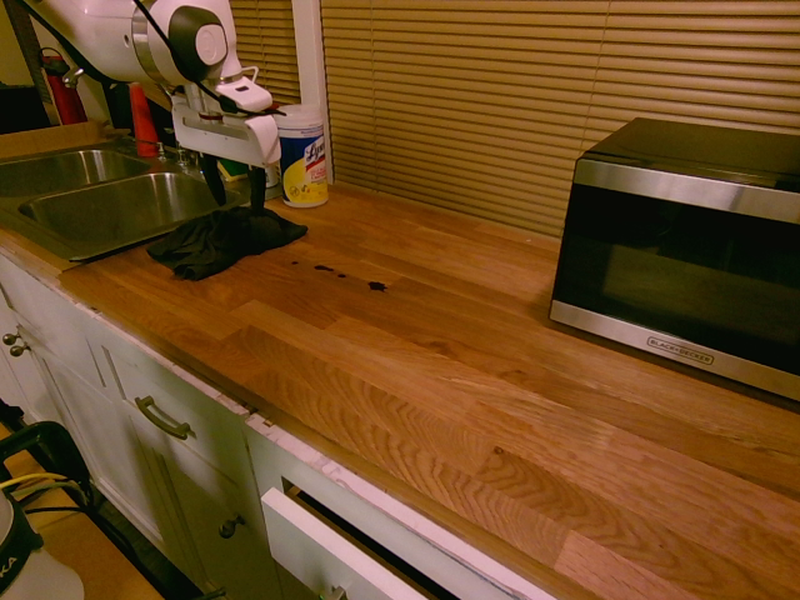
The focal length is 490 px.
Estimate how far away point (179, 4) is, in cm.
59.5
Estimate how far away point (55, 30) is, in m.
0.573
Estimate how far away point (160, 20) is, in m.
0.582
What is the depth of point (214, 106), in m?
0.714
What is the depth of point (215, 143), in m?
0.780
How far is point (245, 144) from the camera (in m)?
0.748
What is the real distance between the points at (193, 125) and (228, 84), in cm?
11.9
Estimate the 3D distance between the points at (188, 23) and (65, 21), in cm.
13.2
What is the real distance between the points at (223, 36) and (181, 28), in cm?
7.6
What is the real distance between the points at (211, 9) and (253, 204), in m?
0.282
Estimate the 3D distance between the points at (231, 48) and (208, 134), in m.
0.139
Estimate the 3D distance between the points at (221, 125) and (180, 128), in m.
0.098
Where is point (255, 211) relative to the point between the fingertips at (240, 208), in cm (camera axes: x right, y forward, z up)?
3.6, -3.2, -1.2
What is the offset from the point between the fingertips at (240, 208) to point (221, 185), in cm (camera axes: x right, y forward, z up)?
-3.3, 0.0, 3.9
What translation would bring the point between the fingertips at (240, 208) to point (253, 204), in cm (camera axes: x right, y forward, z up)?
3.3, -3.9, -0.1
